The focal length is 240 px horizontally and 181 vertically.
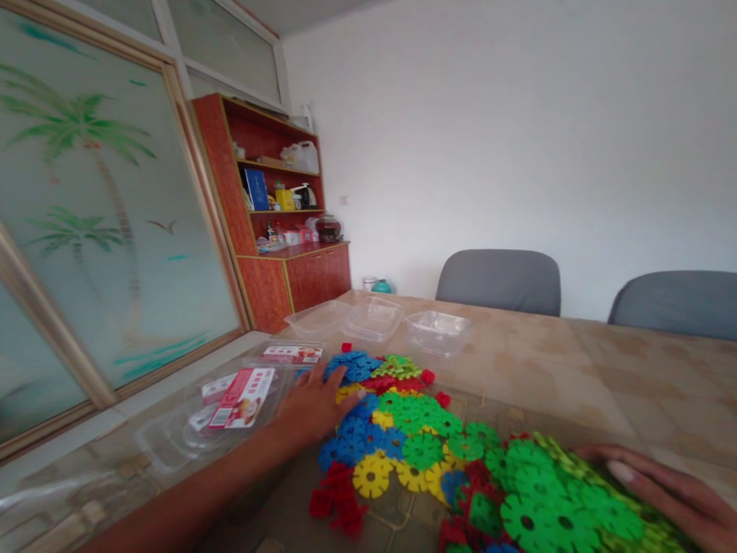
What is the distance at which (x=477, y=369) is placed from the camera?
455mm

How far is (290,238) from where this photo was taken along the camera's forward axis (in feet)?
6.06

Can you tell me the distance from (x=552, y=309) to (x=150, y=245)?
5.837ft

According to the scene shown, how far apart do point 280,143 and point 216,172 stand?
0.62 m

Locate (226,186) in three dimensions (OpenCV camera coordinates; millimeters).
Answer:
(-785, -656, 1308)

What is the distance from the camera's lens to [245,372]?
418 mm

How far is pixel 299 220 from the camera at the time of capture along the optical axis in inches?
77.06

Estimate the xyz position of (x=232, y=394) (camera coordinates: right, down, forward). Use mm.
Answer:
(-208, 240, 371)

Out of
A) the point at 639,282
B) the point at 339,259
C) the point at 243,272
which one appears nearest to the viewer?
the point at 639,282

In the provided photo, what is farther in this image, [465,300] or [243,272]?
[243,272]

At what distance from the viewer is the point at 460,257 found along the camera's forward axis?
0.98m

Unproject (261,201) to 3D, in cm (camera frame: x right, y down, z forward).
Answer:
(-66.1, -61.0, 147.0)

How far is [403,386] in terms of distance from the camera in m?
0.40

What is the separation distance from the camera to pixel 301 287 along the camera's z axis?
1.58 meters

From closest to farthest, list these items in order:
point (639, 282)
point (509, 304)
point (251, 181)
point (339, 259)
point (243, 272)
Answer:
point (639, 282) → point (509, 304) → point (251, 181) → point (243, 272) → point (339, 259)

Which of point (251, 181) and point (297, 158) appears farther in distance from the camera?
point (297, 158)

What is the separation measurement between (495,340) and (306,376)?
41.4 cm

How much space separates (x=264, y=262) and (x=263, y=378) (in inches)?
47.30

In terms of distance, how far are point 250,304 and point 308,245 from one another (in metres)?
0.76

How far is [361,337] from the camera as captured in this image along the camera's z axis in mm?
510

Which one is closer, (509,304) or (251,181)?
(509,304)

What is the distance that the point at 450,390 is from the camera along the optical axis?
1.341 ft

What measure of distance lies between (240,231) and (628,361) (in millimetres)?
1675
